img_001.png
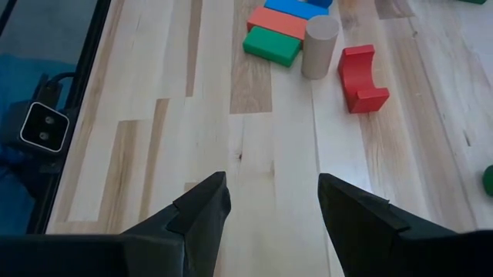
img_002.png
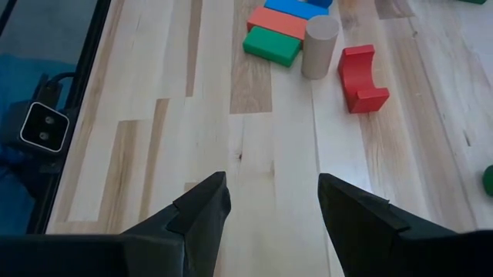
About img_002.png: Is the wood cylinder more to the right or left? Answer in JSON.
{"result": "right"}

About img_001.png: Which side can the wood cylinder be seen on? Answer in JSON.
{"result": "right"}

